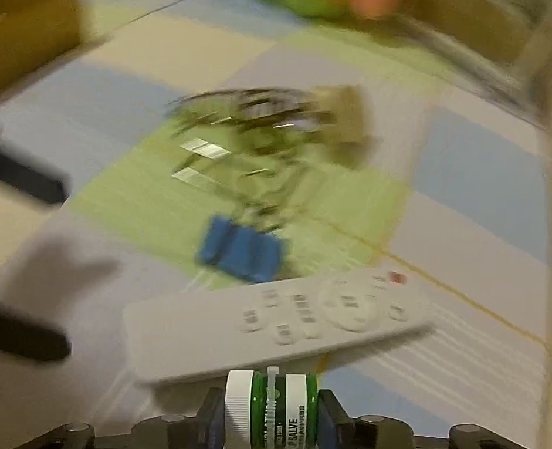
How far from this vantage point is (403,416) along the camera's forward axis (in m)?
0.175

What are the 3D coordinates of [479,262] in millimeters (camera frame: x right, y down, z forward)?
(126, 20, 251)

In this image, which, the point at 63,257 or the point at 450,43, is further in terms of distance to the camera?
the point at 450,43

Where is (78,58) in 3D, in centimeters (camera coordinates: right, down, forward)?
(-18.6, -16.6, 37.1)

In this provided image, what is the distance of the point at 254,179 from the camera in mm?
271

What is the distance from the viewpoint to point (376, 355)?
19.5 cm

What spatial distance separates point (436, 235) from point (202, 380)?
0.553ft

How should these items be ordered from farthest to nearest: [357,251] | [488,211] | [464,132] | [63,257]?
[464,132], [488,211], [357,251], [63,257]

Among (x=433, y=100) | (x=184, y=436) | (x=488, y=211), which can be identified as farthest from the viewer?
(x=433, y=100)

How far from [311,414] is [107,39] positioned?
42.6 centimetres

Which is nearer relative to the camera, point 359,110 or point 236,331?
point 236,331

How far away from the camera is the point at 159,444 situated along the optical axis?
0.250 feet

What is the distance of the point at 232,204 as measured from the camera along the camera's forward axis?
25.2 cm

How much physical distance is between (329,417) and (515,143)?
37.3 cm

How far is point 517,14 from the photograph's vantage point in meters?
0.391

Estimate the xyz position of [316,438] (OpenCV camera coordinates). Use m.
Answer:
(0.012, 0.063, 0.119)

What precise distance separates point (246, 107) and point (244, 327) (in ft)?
0.589

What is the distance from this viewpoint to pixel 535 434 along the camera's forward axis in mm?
174

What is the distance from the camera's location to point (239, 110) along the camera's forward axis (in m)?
0.305

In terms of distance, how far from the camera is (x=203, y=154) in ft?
0.927

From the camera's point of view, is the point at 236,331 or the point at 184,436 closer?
the point at 184,436

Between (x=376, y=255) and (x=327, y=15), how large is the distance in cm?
36.9

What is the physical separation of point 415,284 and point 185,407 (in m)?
0.135
